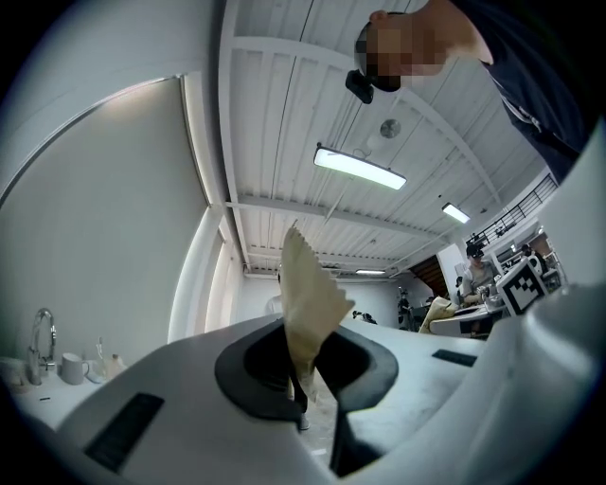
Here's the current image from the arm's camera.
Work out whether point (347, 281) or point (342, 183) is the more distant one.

point (347, 281)

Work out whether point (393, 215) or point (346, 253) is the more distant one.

point (346, 253)

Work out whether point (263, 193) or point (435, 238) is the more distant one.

point (435, 238)

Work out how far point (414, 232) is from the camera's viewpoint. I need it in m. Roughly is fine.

2.9m

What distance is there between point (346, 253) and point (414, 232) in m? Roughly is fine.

1.9m

